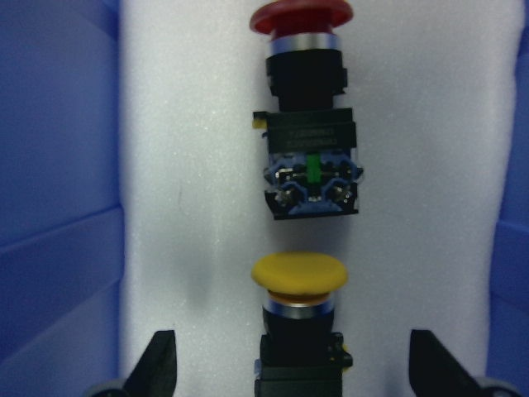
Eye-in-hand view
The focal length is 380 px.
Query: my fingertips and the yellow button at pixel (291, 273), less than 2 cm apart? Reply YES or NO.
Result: NO
